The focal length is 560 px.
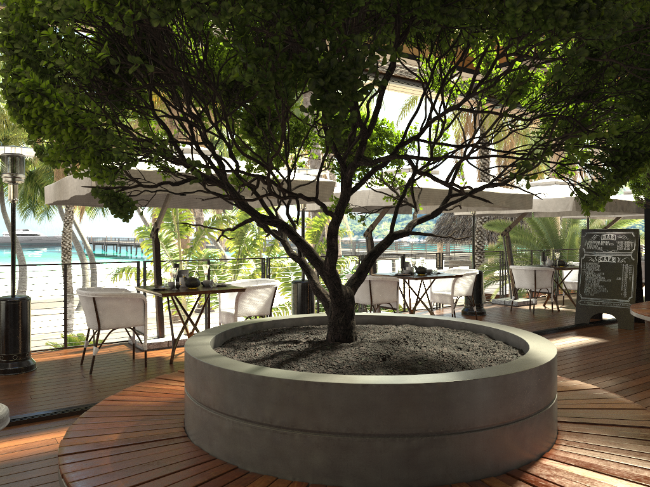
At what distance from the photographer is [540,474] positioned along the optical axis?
1.86m

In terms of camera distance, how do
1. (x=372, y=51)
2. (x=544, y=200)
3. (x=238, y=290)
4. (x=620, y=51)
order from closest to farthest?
(x=372, y=51), (x=620, y=51), (x=238, y=290), (x=544, y=200)

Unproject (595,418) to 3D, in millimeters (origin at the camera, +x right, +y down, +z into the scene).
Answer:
(1155, 797, 2408)

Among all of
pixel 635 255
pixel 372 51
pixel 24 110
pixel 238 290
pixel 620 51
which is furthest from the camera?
pixel 635 255

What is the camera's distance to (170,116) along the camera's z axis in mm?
2407

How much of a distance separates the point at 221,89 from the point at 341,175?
1.32 m

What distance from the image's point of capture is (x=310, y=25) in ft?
4.01

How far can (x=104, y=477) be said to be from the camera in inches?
72.4

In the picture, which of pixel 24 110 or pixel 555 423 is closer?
pixel 24 110

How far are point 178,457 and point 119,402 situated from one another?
802mm

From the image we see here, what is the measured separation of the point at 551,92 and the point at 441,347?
1248 mm

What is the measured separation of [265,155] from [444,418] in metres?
2.11

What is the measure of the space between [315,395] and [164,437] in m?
0.78

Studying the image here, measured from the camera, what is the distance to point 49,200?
20.1 ft

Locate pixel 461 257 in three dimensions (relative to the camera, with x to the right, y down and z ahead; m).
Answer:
(9.93, 1.83, 41.06)

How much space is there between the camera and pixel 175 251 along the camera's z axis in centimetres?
1345

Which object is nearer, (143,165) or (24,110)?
(24,110)

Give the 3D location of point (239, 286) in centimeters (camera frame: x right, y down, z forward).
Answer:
(-93, 59, 612)

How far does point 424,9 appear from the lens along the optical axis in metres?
1.53

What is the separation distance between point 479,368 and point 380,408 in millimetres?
524

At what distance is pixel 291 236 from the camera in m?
2.55

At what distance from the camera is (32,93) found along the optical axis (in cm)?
167

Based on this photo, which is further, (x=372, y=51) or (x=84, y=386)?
(x=84, y=386)
